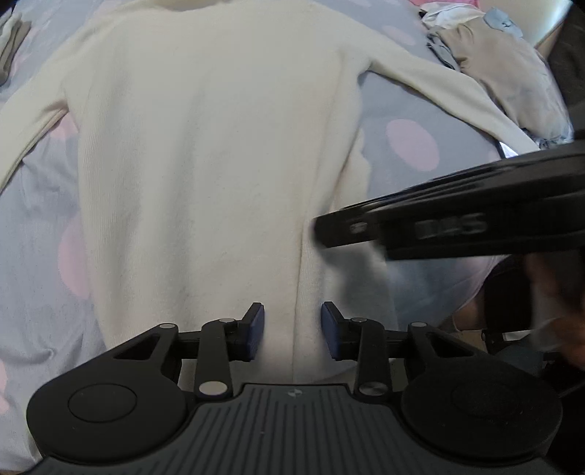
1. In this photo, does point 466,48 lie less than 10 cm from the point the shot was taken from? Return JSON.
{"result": false}
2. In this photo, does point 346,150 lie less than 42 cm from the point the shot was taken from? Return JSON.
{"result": true}
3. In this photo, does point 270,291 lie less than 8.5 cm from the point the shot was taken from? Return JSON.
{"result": false}
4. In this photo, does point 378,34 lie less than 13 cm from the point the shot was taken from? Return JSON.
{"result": false}
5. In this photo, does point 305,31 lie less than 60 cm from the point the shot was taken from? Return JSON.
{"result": true}
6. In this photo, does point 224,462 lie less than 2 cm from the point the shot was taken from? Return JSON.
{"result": false}
